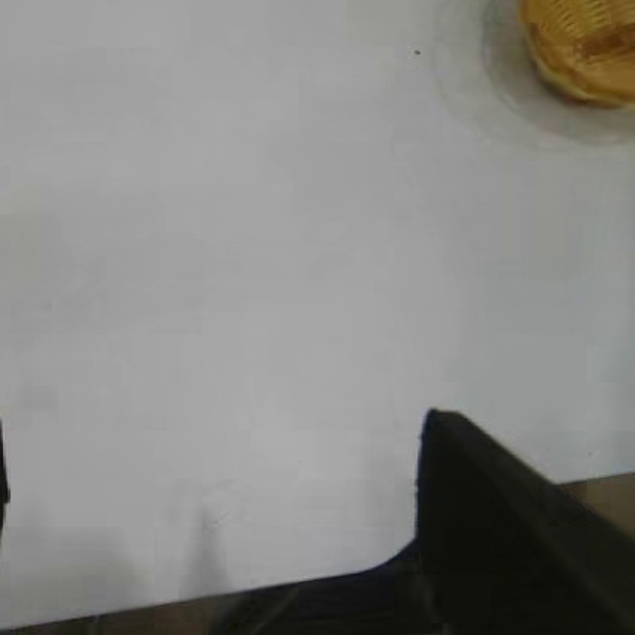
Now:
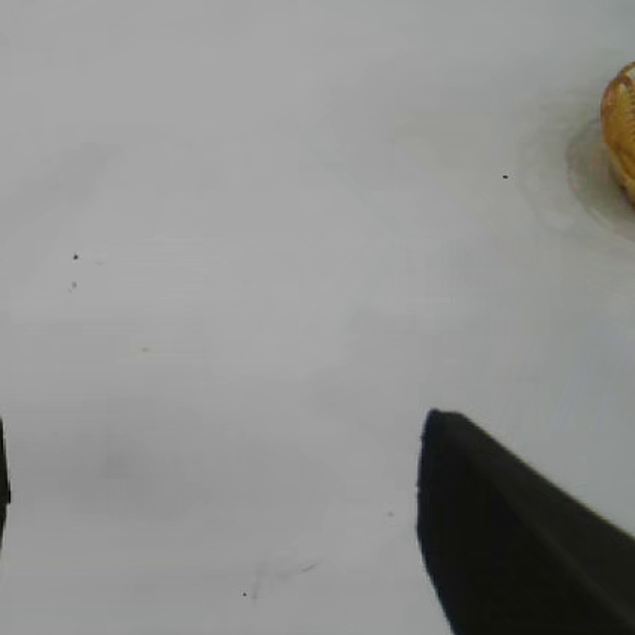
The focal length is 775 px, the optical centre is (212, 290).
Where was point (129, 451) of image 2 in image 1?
[43, 384]
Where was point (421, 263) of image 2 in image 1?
[328, 159]
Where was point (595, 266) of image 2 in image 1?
[499, 155]
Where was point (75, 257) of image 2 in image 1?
out of view
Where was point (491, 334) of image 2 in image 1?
[395, 236]
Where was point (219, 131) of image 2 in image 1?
out of view
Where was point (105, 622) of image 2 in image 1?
[36, 551]
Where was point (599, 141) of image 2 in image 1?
[515, 4]
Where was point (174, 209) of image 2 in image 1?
[67, 104]
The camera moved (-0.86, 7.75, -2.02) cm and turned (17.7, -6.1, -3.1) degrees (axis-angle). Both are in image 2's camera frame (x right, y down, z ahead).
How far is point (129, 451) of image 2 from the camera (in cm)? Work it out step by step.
In image 1: (43, 384)
Lens distortion: small
Without the rotation = (43, 384) rotated by (-17.7, 6.1, 3.1) degrees = (105, 633)
Shift in y = 633 - 451 = 182 px
Pixels from centre = 633 - 290 = 343 px
Depth = (focal length * move down - pixels from centre * move ahead) / shift = (775 * 7.75 - 343 * (-2.02)) / 182 = (6006.25 - (-692.86)) / 182 = 6699.11 / 182 = 36.8 cm
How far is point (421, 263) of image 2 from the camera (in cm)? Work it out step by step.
In image 1: (328, 159)
Lens distortion: small
Without the rotation = (328, 159) rotated by (-17.7, 6.1, 3.1) degrees = (415, 409)
Shift in y = 409 - 263 = 146 px
Pixels from centre = 409 - 290 = 119 px
Depth = (focal length * move down - pixels from centre * move ahead) / shift = (775 * 7.75 - 119 * (-2.02)) / 146 = (6006.25 - (-240.38)) / 146 = 6246.63 / 146 = 42.8 cm
